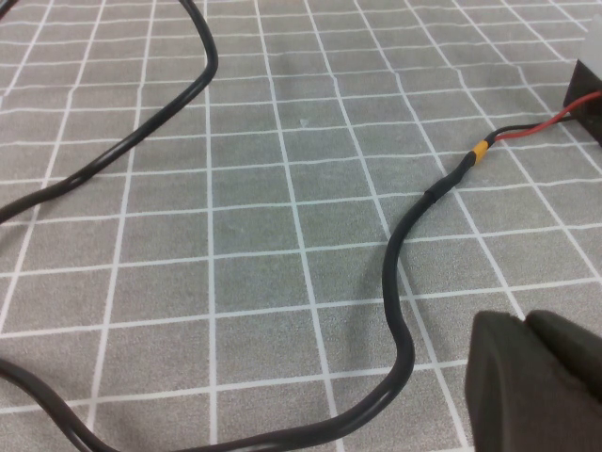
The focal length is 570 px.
<question>Report the depth value at pixel 441,210.</question>
<answer>The distance between the lens and pixel 441,210 is 320 mm.</answer>
<question>How far off is pixel 570,49 from pixel 214,65?</question>
<answer>The distance from pixel 214,65 to pixel 570,49 is 277 mm.</answer>
<question>Please compute the straight-line distance between pixel 441,210 and pixel 497,119.</question>
<answer>The distance separating pixel 441,210 and pixel 497,119 is roughly 104 mm.</answer>
<question>Find the depth of pixel 80,112.</question>
<answer>The distance from the camera to pixel 80,112 is 409 mm.</answer>
<question>Camera distance of pixel 497,119?</question>
<answer>Pixel 497,119 lies at roughly 385 mm from the camera.</answer>
<question>Tell me the distance between pixel 80,112 and pixel 169,147.</question>
<answer>A string stretched from pixel 80,112 to pixel 169,147 would measure 83 mm.</answer>
